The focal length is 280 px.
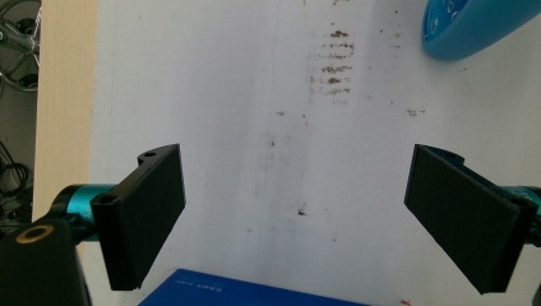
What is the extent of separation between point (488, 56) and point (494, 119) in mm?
57

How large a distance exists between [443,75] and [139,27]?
312mm

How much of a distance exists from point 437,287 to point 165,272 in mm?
280

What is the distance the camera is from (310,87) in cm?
27.4

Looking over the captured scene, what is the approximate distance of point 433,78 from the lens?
25.8 centimetres

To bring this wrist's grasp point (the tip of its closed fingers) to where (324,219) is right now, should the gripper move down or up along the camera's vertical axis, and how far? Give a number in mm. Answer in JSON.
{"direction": "down", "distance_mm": 61}

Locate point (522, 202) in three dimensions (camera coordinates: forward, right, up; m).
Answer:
(0.063, 0.058, -0.011)

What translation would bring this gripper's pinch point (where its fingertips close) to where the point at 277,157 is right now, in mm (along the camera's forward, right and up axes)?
(169, -2, 1)

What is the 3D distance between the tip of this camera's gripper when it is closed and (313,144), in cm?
16.7

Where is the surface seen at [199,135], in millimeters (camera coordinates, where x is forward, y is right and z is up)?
(292, -73, 17)

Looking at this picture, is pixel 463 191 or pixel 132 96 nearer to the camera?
pixel 463 191

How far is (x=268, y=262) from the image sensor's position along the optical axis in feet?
0.942

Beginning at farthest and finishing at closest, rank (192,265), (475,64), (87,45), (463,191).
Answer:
(87,45) > (192,265) > (475,64) > (463,191)

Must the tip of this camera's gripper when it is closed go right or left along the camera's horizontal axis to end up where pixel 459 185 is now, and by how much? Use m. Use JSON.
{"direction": "right", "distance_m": 0.044}

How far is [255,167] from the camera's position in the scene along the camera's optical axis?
0.285 m

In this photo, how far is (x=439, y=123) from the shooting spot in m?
0.259

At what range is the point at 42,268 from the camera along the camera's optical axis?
0.168 ft

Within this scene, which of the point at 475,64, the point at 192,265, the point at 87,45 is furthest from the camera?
the point at 87,45

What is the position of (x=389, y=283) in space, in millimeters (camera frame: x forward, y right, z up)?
(271, 119, -130)

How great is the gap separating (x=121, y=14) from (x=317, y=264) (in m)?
0.338

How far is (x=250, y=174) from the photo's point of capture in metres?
0.286

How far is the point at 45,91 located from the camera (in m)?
0.339

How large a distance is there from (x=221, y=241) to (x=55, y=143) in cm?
24.1

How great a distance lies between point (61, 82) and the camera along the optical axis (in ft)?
1.099

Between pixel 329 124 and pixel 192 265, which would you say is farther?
pixel 192 265
